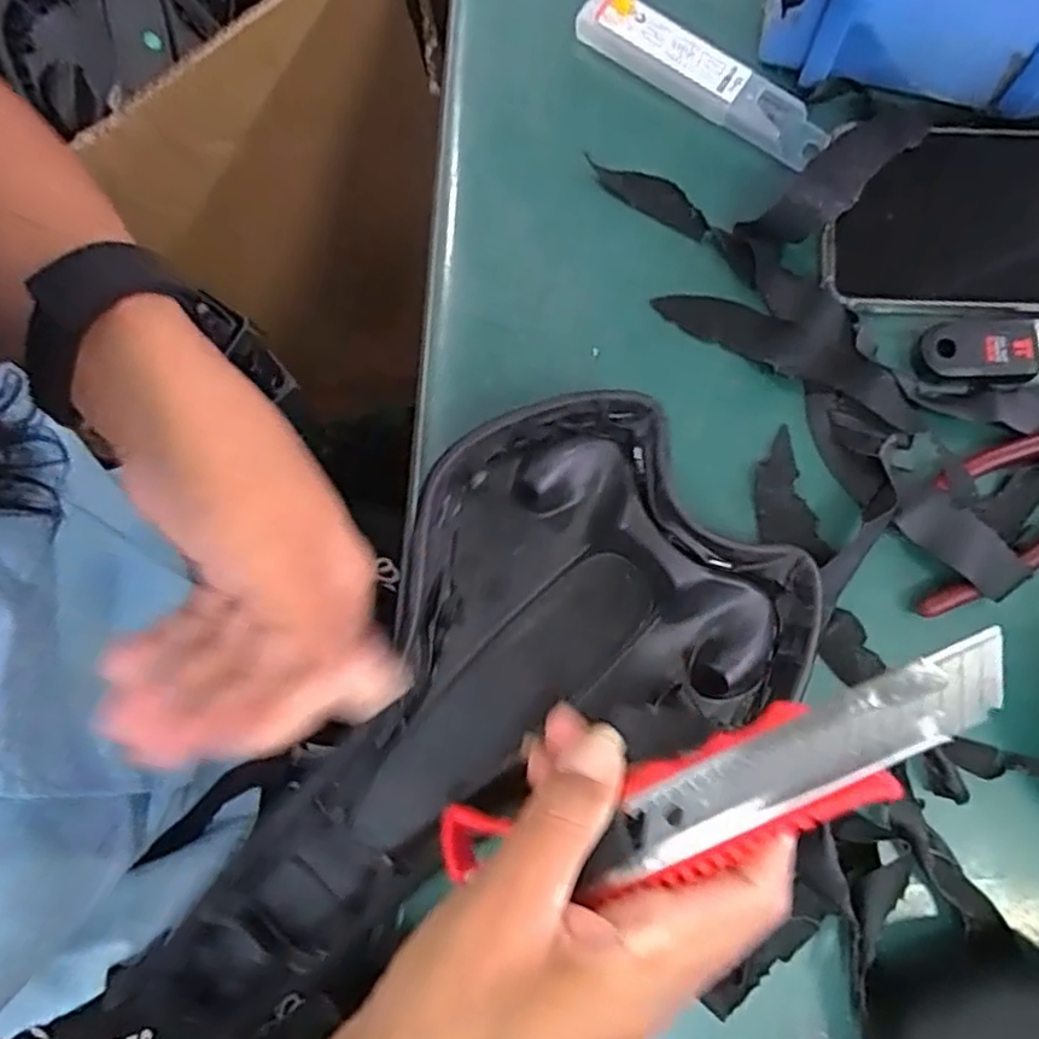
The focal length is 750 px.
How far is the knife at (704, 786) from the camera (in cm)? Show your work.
Edges: (447, 878), (1003, 695)
Actual span across the view ≈ 15.8 cm
Span in pixels = √((1003 − 447)² + (878 − 695)²) = 585 px
Depth = focal length × actual span / span in pixels = 750 × 15.8 / 585 = 20.3 cm
